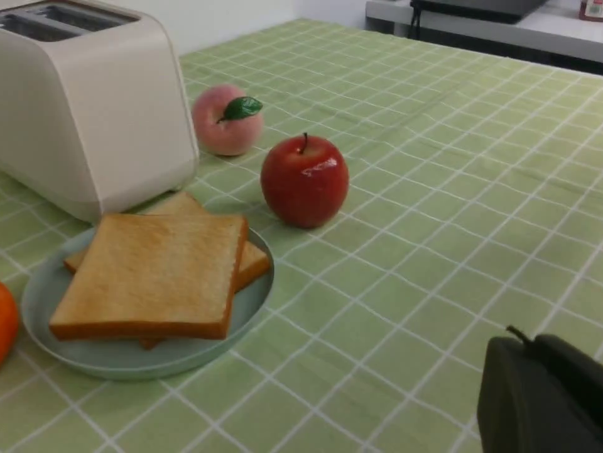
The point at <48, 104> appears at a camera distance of 17 in.
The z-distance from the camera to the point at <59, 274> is 18 in.
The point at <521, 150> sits 26 in from the camera.
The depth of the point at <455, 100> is 31 in.
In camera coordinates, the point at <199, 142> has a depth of 26 in.
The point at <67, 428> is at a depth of 13 in.
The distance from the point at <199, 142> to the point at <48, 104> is 9 in.
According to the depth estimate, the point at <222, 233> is 17 in from the camera.
